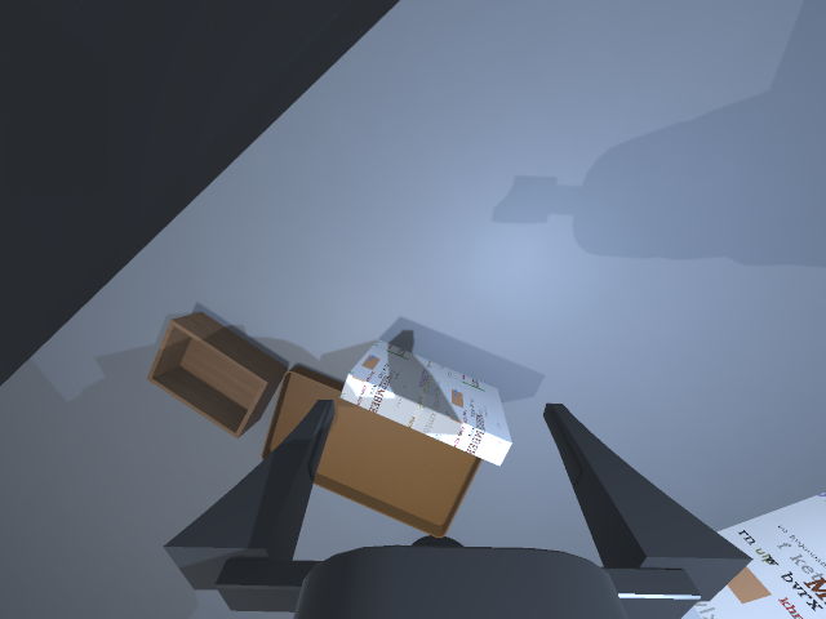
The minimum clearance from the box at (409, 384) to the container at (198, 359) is 0.111 m.
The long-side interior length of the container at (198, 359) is 0.122 m.
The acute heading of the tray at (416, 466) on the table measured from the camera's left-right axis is 20 deg.
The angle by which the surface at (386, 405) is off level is 0 deg.
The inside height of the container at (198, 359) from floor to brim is 0.038 m.
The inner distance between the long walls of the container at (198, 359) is 0.079 m.
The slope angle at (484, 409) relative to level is 90 deg.
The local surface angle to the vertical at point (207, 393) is 2 deg.
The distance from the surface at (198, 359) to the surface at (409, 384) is 0.300 m.
